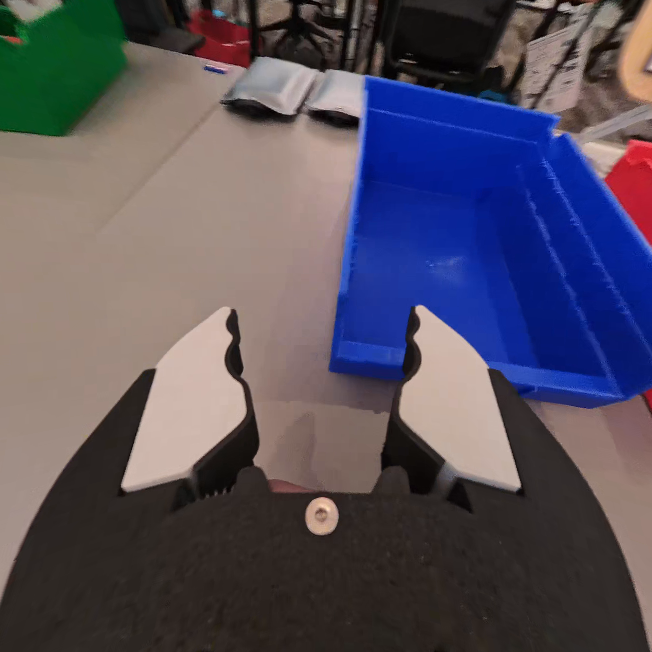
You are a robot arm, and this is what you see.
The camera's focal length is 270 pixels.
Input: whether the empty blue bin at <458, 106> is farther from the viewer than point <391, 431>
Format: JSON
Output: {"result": true}
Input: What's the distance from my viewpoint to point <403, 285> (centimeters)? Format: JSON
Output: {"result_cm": 28.0}
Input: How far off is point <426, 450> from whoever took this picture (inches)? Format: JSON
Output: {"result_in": 2.5}
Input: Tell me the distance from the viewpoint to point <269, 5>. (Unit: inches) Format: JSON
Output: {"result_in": 112.2}
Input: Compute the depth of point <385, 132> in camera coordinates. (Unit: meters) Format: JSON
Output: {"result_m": 0.315}
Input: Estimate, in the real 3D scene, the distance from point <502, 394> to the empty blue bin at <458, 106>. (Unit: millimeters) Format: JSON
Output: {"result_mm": 344}
